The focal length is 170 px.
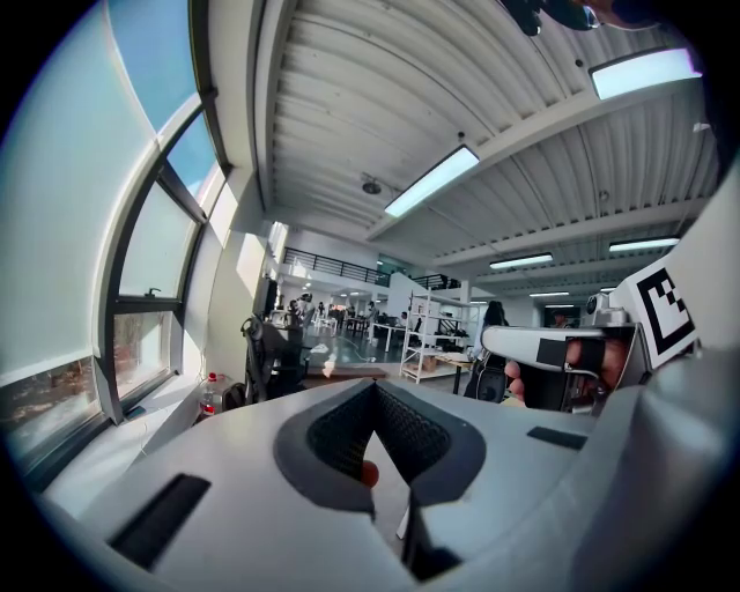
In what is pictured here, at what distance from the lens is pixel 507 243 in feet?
8.234

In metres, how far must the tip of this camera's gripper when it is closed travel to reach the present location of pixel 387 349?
4.547

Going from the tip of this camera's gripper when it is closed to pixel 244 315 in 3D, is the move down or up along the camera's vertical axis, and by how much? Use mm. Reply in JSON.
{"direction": "down", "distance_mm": 152}

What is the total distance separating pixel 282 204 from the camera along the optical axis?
2.517 meters

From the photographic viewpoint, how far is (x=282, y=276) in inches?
178.13

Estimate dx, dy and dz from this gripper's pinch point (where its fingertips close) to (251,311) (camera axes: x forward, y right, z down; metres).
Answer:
(1.302, -1.104, 0.121)

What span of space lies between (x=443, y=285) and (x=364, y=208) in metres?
3.219

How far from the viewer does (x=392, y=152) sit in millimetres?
1441

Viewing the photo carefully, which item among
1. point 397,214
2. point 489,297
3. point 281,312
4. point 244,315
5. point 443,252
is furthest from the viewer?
point 489,297

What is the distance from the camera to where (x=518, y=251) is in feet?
9.072

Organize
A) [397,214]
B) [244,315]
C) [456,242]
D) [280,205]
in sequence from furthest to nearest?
[456,242], [280,205], [397,214], [244,315]

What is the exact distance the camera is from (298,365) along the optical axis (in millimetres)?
1625

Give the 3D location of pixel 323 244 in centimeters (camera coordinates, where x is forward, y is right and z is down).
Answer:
(472.5, -135.6, -135.4)

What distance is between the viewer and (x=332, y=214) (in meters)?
2.757

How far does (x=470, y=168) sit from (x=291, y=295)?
4756mm

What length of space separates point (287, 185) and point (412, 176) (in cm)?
165.9

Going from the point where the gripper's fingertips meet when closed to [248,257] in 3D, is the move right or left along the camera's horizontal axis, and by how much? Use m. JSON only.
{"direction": "left", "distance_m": 1.164}

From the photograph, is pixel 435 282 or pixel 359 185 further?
pixel 435 282

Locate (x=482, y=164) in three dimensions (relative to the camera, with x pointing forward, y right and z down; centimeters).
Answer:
(118.0, 98.0, -112.8)

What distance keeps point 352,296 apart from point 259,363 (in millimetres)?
3756

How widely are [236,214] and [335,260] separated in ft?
11.849

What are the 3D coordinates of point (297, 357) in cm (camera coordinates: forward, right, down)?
(162.6, -74.3, 66.0)

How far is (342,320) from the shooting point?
4743mm

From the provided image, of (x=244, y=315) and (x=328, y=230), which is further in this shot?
(x=328, y=230)

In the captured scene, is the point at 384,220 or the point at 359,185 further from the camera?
the point at 384,220

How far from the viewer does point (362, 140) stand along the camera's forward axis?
4.394 ft

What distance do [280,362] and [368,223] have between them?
251.6 centimetres
